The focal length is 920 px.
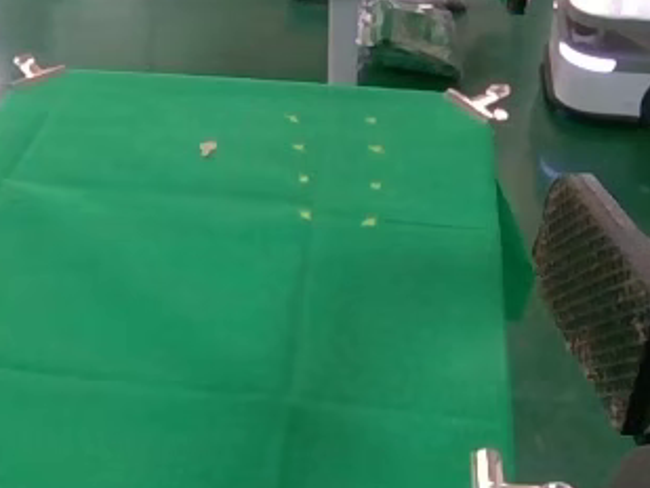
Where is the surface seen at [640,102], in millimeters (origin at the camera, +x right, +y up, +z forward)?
(690, 321, 2115)

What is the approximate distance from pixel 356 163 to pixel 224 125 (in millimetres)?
158

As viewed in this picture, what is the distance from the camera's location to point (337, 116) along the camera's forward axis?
1.073 m

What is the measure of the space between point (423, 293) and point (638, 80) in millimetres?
1432

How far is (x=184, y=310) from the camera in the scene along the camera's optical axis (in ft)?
2.624

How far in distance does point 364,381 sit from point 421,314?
3.87 inches

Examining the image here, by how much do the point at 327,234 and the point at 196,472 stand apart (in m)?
0.300

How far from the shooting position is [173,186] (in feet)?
3.058

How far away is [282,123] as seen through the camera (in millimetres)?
1050

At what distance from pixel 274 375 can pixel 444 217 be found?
0.278 m

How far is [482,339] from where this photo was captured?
31.94 inches

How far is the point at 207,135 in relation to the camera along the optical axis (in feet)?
3.321

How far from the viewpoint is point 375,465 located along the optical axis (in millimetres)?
700

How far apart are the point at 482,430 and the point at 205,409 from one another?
21.3 cm

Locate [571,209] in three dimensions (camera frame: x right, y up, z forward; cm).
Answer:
(3.9, 0.6, 15.4)

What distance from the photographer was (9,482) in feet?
2.119

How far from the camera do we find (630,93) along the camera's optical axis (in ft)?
6.925

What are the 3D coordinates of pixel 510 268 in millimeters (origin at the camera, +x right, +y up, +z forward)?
(180, -22, 952)
